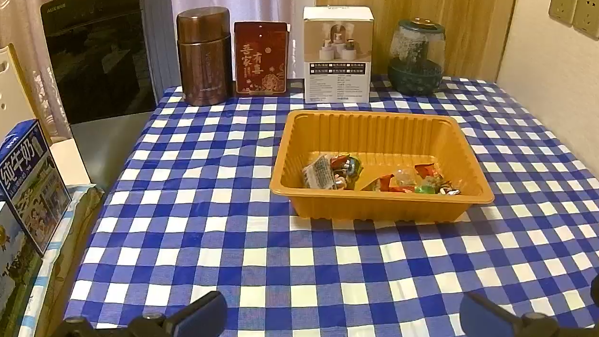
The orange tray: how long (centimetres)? 27 cm
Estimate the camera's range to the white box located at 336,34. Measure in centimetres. 62 cm
